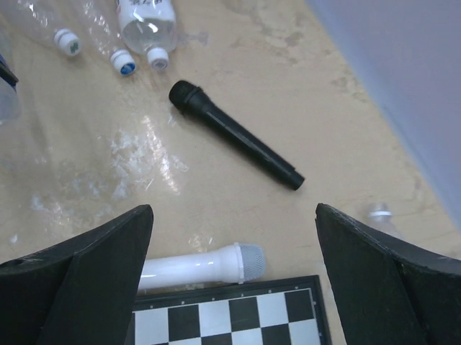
**Question:** Viewed in portrait after an anticlockwise quarter-turn, does the bottle at (x=146, y=21) lie toward the top or bottom?
**Answer:** bottom

**Question:** Cropping in from just one edge, from which edge, bottom or top, would the bottle at (x=146, y=21) survive longer than the black microphone?
**Answer:** bottom

